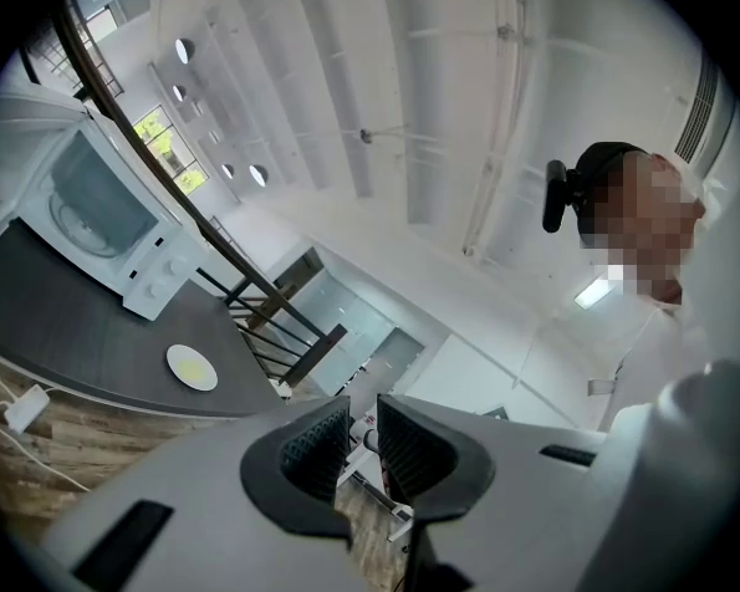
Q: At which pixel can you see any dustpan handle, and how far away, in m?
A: No dustpan handle in view.
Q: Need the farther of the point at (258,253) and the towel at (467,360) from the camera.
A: Towel not found.
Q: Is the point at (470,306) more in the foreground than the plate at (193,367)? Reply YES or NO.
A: NO.
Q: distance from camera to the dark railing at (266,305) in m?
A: Approximately 3.16 m.
